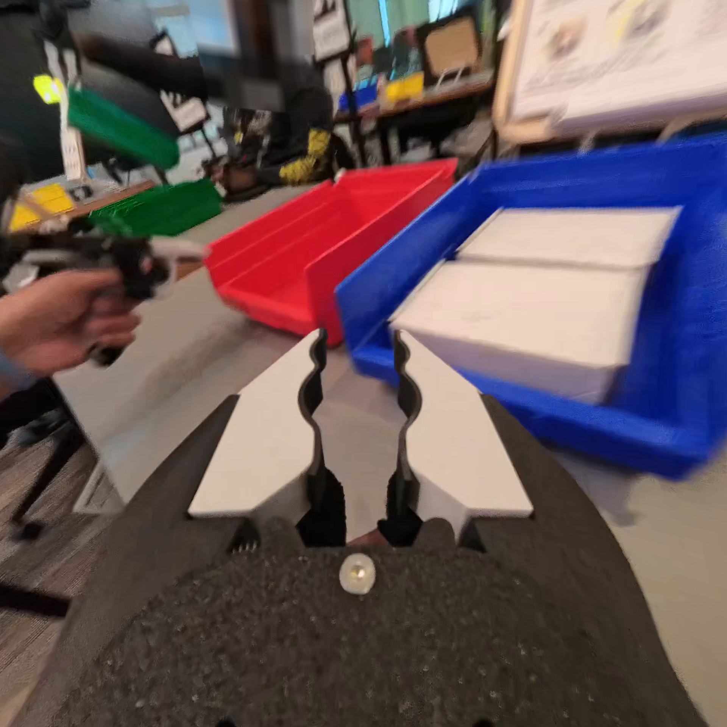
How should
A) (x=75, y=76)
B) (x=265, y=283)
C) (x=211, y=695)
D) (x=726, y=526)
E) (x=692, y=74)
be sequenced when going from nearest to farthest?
(x=211, y=695)
(x=726, y=526)
(x=692, y=74)
(x=265, y=283)
(x=75, y=76)

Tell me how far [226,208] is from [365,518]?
1102 millimetres

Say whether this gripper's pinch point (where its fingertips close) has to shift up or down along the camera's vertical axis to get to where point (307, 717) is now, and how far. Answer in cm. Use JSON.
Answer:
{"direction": "down", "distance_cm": 5.8}

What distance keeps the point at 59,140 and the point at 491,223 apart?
12.850ft

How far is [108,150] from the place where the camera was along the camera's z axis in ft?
8.71

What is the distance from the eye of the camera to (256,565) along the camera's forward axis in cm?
5.1

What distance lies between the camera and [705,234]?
0.731ft

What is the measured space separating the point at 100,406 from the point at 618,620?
482 mm

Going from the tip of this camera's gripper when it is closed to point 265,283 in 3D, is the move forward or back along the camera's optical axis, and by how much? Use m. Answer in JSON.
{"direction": "forward", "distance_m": 0.304}

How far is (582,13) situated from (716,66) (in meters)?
0.14

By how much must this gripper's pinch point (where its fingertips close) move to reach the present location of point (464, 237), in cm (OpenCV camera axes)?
(11.7, -13.0, 20.1)

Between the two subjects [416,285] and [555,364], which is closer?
[555,364]

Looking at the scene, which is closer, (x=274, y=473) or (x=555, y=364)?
(x=274, y=473)

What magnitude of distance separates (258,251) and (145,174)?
12.165 ft

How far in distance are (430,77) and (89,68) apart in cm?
274.7

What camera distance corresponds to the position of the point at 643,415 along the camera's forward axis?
20.3cm

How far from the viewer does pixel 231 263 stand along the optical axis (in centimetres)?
41.5

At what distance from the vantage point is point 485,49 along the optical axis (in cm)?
210.8

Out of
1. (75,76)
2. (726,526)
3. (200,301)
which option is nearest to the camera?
(726,526)

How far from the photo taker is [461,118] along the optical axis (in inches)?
95.92

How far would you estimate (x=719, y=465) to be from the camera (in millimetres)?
172

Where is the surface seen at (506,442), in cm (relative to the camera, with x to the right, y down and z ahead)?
(3.6, 2.0, 7.8)

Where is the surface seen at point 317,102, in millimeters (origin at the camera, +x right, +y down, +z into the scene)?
(-158, -904, 1054)

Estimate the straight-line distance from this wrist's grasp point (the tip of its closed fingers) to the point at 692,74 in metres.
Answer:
0.39

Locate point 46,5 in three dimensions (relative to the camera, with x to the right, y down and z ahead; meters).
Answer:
(-0.743, -0.840, 0.715)

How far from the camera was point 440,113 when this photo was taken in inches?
86.22
